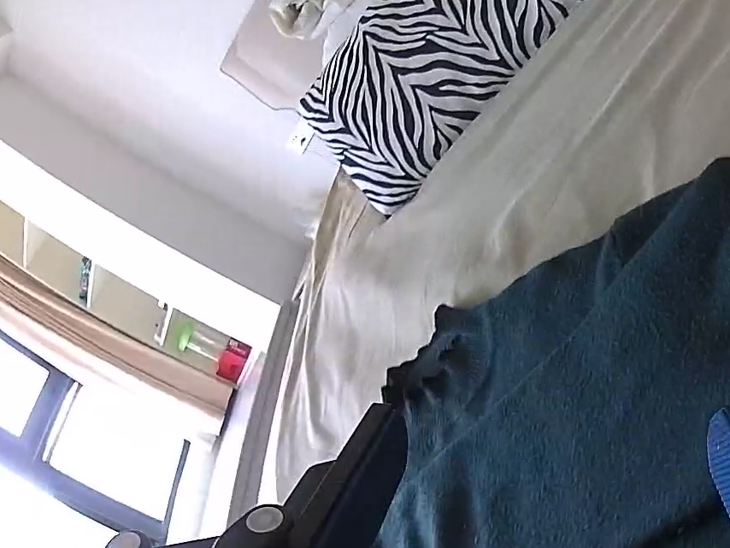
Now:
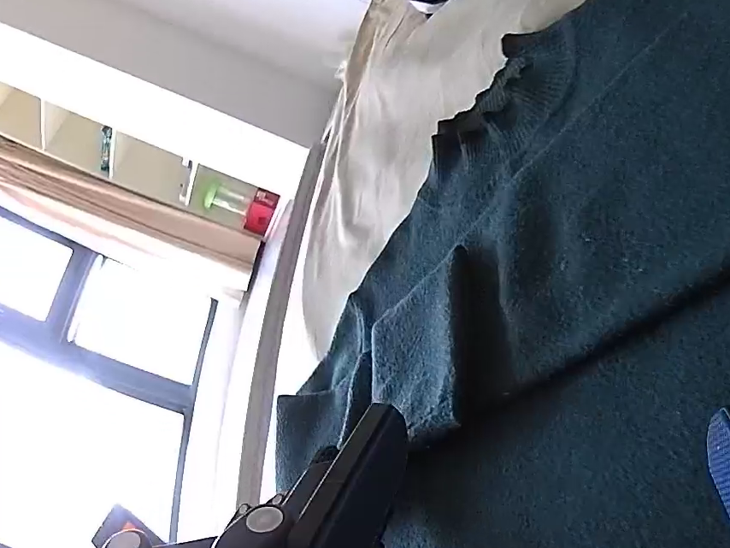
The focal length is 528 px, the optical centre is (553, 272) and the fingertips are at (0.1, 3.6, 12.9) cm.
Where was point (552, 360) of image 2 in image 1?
out of view
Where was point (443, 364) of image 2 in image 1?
out of view
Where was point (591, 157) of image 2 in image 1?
[497, 455]
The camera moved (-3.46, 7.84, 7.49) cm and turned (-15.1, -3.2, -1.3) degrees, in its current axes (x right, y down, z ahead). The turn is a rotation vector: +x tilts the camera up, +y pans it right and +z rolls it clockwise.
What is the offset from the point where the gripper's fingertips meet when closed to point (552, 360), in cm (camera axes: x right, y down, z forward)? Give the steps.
Match in image 1: out of view, so can't triangulate
Depth by eye ≈ 21.0 cm
Right of the camera = (x − centre x) × depth / focal length = (552 − 553) × 21.0 / 528 = 0.0 cm
Down from the camera = (y − centre y) × depth / focal length = (360 − 272) × 21.0 / 528 = 3.5 cm
Offset = (right, down, depth) − fingertips = (0.0, 3.5, 21.0) − (0.1, 3.6, 12.9) = (-0.1, -0.1, 8.1) cm
Between the fingers? no
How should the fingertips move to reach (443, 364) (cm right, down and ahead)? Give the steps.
Match in image 1: out of view, so can't triangulate
Depth by eye ≈ 25.7 cm
Right of the camera ≈ -5.5 cm
Down from the camera ≈ 4.6 cm
Offset = (right, down, depth) − fingertips = (-5.5, 4.6, 25.7) − (0.1, 3.6, 12.9) = (-5.6, 1.0, 12.8) cm
Between the fingers? no
